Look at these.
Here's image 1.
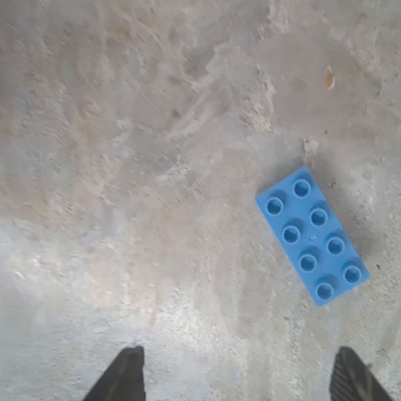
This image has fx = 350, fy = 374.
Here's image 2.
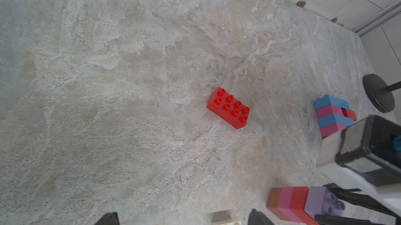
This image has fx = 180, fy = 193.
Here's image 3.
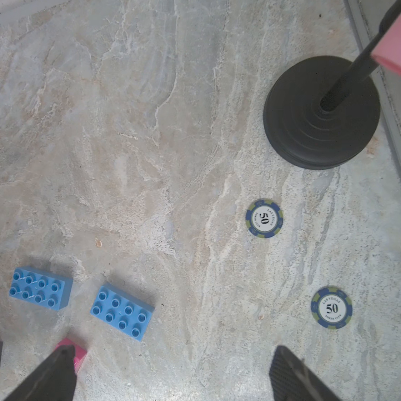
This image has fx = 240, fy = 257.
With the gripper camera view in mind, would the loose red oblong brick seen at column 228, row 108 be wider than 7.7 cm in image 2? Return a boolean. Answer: False
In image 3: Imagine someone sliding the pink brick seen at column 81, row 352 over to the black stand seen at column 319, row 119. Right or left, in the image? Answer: Right
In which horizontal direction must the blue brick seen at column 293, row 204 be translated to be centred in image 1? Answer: Left
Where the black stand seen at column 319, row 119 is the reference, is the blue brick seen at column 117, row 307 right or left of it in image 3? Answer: Left
